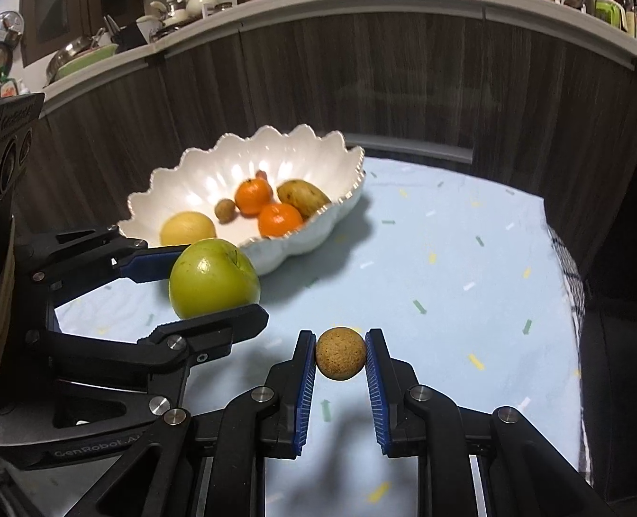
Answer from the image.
closer to viewer the point at 117,173 vs the point at 125,303:
point at 125,303
depth to the point at 413,380 (centimeters):
8.5
the point at 102,191 depth value (centimeters):
71.1
